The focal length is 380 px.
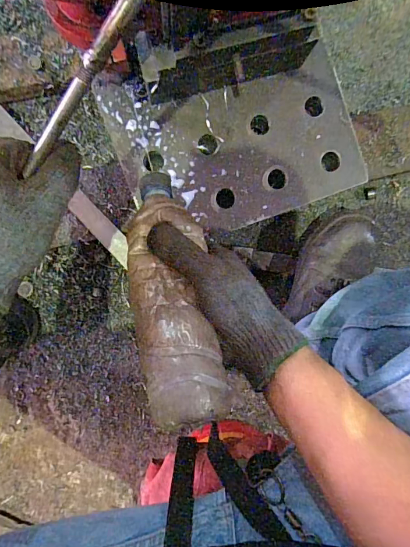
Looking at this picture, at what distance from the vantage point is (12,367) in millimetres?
596

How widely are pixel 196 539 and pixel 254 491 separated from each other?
6.4 cm

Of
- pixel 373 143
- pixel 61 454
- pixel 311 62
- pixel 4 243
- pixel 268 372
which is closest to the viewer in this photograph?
pixel 4 243

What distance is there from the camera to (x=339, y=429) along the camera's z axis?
0.274 m

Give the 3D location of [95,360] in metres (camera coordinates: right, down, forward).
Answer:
(-0.174, 0.137, 0.608)

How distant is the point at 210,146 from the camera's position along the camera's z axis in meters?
0.496

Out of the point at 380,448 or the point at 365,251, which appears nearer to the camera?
the point at 380,448

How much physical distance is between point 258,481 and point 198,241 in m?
0.229

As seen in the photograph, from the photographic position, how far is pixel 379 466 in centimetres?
26.0

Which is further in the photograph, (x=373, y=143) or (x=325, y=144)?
(x=373, y=143)

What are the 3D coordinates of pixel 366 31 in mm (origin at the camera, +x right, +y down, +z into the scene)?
(252, -377, 596)

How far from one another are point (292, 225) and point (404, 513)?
435 mm

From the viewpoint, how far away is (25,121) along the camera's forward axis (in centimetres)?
55.6

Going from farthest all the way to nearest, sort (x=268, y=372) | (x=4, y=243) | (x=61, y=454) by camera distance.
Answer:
(x=61, y=454), (x=268, y=372), (x=4, y=243)

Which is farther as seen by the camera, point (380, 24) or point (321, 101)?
point (380, 24)

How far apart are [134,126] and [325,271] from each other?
12.43 inches

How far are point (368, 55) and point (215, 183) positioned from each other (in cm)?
34.5

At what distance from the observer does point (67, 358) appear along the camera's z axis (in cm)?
60.4

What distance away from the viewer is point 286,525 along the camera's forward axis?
0.323 meters

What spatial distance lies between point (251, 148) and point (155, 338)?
31.6 centimetres

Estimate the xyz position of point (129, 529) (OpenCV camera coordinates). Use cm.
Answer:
(-6.7, 22.7, 34.0)

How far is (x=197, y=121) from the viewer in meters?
0.494

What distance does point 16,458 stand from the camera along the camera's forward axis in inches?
24.18
